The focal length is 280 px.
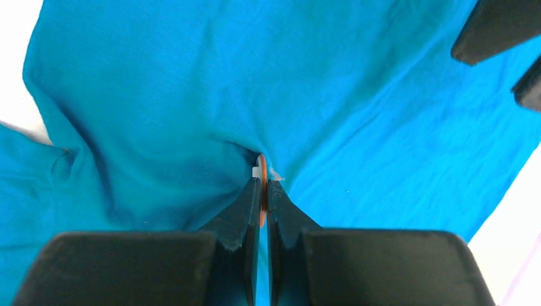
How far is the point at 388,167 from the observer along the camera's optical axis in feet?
0.76

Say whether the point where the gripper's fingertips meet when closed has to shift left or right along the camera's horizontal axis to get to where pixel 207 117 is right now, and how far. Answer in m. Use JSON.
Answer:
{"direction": "left", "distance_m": 0.033}

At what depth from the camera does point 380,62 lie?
7.83 inches

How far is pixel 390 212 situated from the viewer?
249 millimetres

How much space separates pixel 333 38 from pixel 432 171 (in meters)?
0.16

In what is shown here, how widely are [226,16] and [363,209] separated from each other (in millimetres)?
182

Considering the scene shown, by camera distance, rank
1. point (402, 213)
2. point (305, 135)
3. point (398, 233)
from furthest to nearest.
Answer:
point (402, 213)
point (305, 135)
point (398, 233)

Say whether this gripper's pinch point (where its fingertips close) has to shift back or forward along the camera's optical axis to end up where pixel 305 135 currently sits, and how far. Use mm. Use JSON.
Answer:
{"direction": "forward", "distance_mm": 42}

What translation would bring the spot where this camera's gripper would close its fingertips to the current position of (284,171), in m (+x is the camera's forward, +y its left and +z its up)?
(0.044, -0.014, 0.005)

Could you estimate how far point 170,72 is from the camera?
0.486ft

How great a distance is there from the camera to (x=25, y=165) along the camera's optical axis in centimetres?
13.3

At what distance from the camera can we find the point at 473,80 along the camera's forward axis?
24.2 centimetres

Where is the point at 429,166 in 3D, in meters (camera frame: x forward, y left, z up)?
(0.251, -0.147, -0.012)

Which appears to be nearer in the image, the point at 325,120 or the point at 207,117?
the point at 207,117

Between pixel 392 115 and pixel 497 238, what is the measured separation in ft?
0.87

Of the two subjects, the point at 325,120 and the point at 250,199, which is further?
the point at 325,120

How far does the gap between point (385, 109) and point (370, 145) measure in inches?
1.16

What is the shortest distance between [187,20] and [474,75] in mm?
245

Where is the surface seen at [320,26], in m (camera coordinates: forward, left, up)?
(0.174, -0.033, 0.079)

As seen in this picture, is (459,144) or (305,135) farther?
(459,144)

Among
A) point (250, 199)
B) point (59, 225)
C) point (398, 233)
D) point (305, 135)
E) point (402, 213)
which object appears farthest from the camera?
point (402, 213)

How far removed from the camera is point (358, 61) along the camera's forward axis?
192 mm

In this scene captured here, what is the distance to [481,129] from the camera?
0.27 metres

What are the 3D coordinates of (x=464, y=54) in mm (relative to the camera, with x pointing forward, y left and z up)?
(131, -93, 47)

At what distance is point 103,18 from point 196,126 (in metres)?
0.07

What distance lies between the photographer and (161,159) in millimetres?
158

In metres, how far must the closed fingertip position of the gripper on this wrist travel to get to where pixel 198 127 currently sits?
0.05
